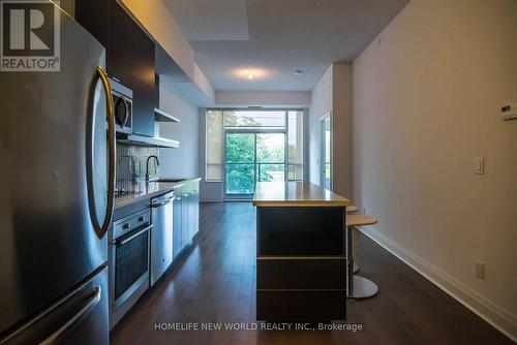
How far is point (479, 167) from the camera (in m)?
2.293
